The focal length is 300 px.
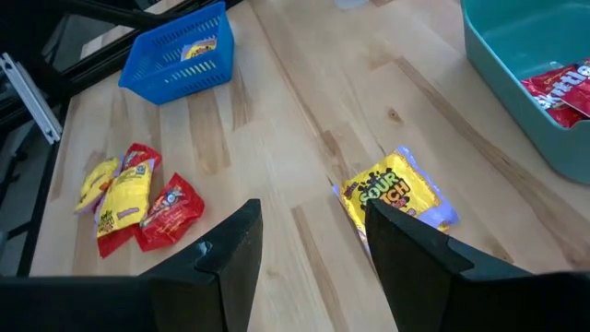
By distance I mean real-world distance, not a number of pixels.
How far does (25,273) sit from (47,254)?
0.101 ft

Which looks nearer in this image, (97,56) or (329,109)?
(329,109)

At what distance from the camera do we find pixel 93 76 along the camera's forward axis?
1.767 ft

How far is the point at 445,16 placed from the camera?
33.7cm

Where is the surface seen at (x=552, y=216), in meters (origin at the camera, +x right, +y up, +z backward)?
(0.178, -0.036, -0.204)

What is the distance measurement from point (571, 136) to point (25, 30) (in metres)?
0.69

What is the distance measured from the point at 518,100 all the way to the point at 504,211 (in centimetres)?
8.3

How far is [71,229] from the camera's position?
363 millimetres

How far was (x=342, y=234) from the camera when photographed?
0.25m

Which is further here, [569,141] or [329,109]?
[329,109]

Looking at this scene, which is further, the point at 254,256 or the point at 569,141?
the point at 569,141

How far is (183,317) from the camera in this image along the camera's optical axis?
0.04 metres

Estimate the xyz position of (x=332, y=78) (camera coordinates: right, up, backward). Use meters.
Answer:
(0.044, 0.099, -0.346)

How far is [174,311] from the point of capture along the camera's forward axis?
1.52 inches

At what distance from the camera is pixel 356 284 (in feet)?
0.74

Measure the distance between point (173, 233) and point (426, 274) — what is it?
0.901 feet

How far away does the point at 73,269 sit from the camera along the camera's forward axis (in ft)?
1.08

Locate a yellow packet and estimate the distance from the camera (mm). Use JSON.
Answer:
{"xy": [396, 195], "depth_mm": 230}
